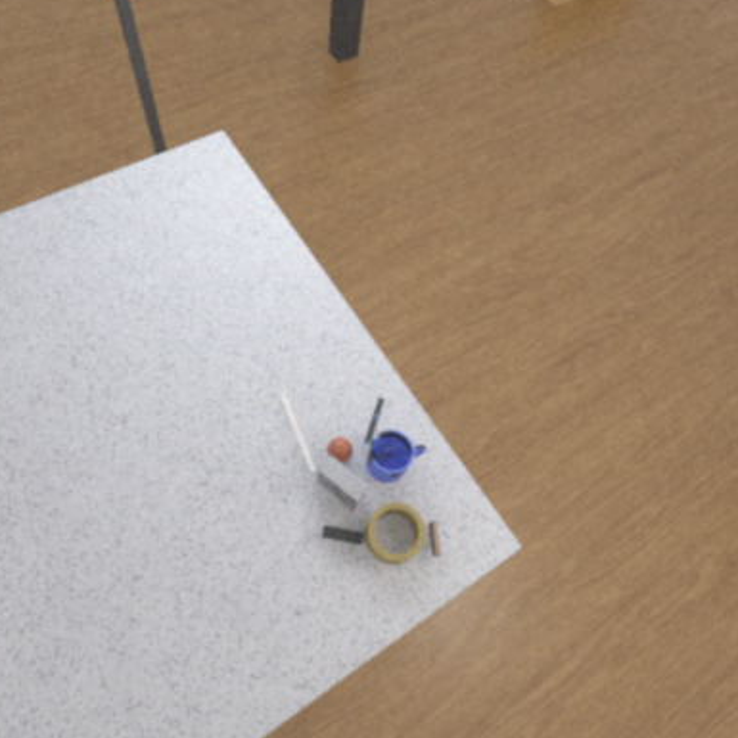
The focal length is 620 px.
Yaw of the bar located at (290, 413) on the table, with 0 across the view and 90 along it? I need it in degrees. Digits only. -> 67
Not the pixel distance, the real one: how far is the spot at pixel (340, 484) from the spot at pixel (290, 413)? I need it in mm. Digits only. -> 185
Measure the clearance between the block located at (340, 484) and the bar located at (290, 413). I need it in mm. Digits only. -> 13
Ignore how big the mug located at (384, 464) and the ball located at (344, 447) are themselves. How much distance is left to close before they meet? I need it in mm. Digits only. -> 26
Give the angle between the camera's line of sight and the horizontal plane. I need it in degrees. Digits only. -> 64
